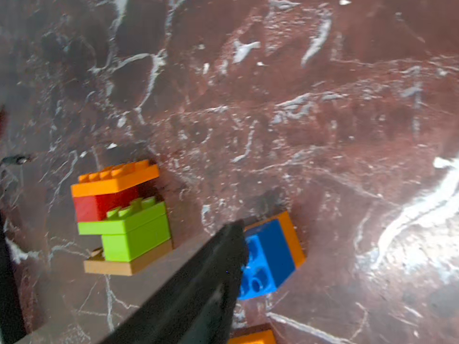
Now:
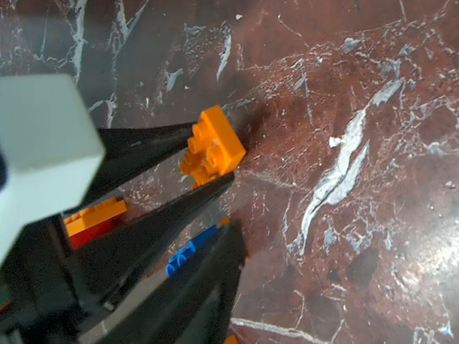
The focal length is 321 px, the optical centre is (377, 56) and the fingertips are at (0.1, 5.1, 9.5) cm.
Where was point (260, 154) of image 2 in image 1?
[343, 155]
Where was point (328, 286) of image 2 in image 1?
[400, 308]
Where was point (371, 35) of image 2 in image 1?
out of view
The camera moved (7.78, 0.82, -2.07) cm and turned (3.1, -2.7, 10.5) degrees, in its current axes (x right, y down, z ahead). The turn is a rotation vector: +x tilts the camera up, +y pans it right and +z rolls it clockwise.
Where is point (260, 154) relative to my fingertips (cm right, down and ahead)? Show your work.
Match in image 1: (343, 155)
Lens distortion: small
Without the rotation = (343, 155) rotated by (-3.1, 2.7, -10.5) degrees = (378, 177)
Parallax in x = 378 − 260 = 118 px
Pixels from centre = 378 − 377 = 1 px
Depth = (focal length × move right − pixels from centre × move ahead) ÷ parallax = (321 × 7.78 − 1 × (-2.07)) ÷ 118 = (2497.38 − (-2.07)) ÷ 118 = 2499.45 ÷ 118 = 21.2 cm
Right of the camera ≈ -7.7 cm
Down from the camera ≈ 6.0 cm
From the fingertips = (right, down, depth) − fingertips = (-7.7, 6.0, 21.2) − (0.1, 5.1, 9.5) = (-7.8, 0.9, 11.7) cm
If I closed now, would that point be between the fingertips? no
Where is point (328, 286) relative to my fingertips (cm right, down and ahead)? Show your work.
Match in image 1: (400, 308)
Lens distortion: small
Without the rotation = (400, 308) rotated by (-3.1, 2.7, -10.5) degrees = (466, 329)
Parallax in x = 466 − 328 = 138 px
Pixels from centre = 466 − 377 = 89 px
Depth = (focal length × move right − pixels from centre × move ahead) ÷ parallax = (321 × 7.78 − 89 × (-2.07)) ÷ 138 = (2497.38 − (-184.23)) ÷ 138 = 2681.61 ÷ 138 = 19.4 cm
Right of the camera ≈ -3.0 cm
Down from the camera ≈ 13.0 cm
From the fingertips = (right, down, depth) − fingertips = (-3.0, 13.0, 19.4) − (0.1, 5.1, 9.5) = (-3.1, 7.9, 9.9) cm
If I closed now, would that point be between the fingertips? no
